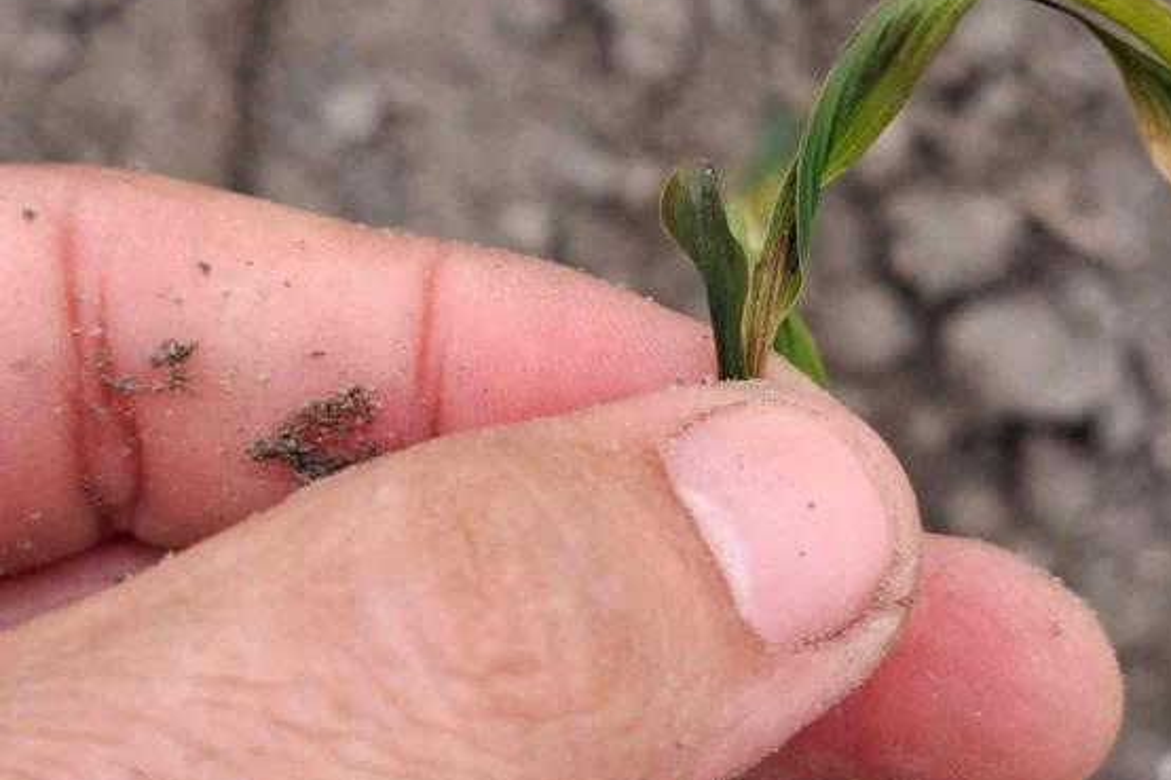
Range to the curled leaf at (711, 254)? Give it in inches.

Approximately 6.3 inches.

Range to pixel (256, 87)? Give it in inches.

Approximately 9.2 inches.

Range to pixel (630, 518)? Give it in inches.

Approximately 5.8 inches.

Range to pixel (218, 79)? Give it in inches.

Approximately 9.2 inches.

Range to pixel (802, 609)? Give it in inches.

Approximately 6.0 inches.

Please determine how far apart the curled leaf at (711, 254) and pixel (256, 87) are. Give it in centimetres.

Approximately 8.6 centimetres.

